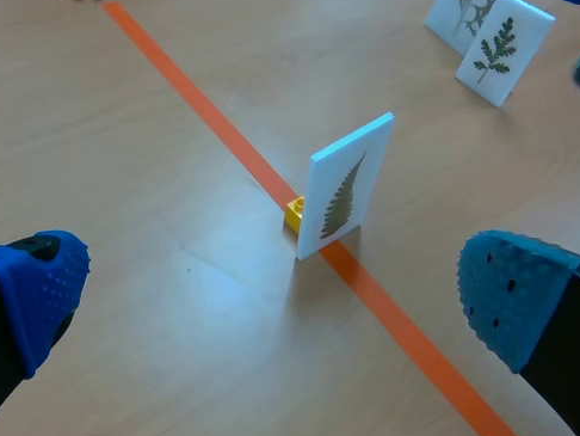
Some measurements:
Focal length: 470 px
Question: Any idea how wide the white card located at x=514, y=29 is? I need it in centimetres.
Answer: 5.4 centimetres or so.

